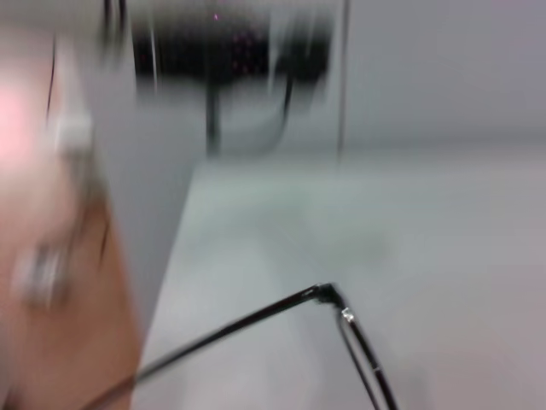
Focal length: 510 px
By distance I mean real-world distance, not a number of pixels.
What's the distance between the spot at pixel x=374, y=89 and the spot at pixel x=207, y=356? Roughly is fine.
Around 47 centimetres, point to point.

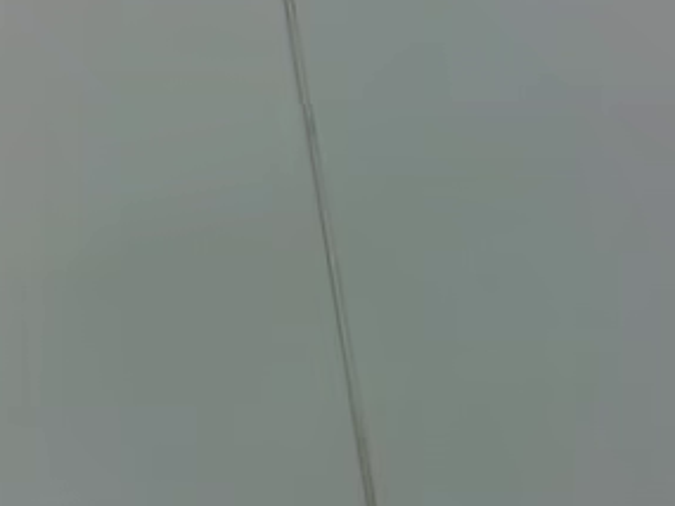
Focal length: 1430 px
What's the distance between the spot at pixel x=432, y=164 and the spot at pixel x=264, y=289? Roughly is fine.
Around 12 centimetres, point to point.

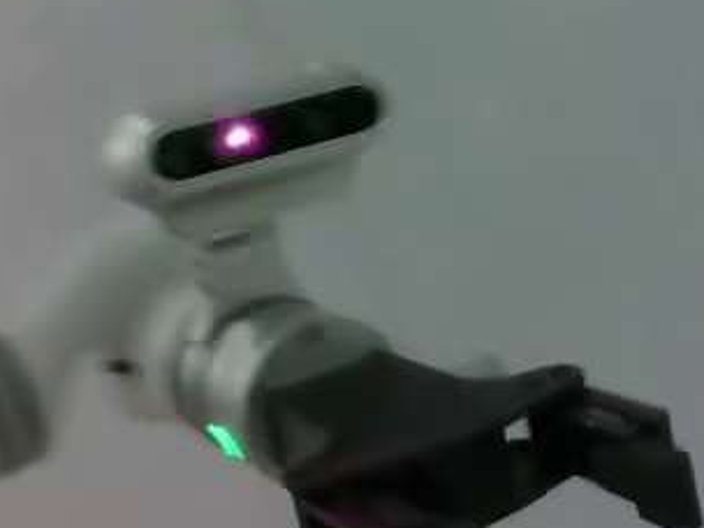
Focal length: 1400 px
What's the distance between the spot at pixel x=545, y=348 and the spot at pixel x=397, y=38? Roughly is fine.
Around 22 centimetres, point to point.

